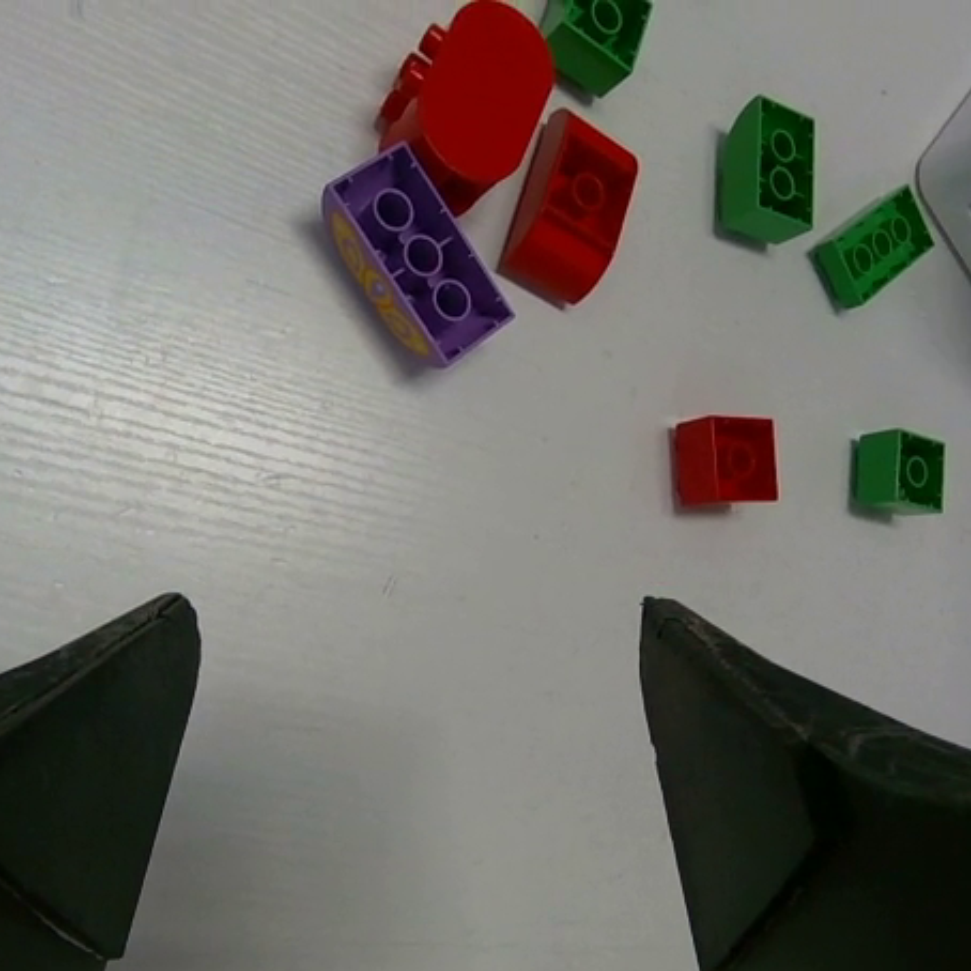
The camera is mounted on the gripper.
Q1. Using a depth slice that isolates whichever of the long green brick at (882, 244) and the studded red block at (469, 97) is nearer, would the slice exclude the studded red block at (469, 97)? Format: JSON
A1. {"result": "no"}

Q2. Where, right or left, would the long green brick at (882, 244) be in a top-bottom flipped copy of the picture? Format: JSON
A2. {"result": "right"}

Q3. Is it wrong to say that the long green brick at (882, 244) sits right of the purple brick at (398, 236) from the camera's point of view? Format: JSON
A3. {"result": "no"}

